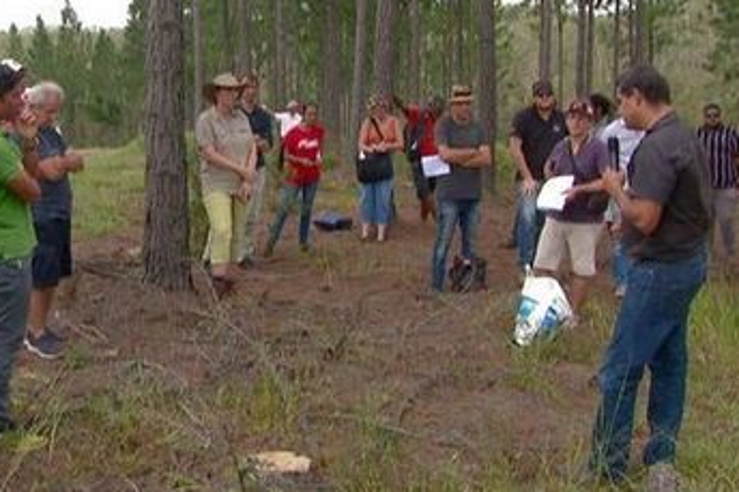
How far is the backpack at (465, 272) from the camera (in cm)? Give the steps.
Edges: (448, 274), (486, 274)
Actual span ≈ 30.5 cm
Span in pixels = 486 − 448 = 38 px
Focal length ≈ 1060 px
Distance from the camera = focal length × actual span / span in pixels = 1060 × 30.5 / 38 = 850.8 cm
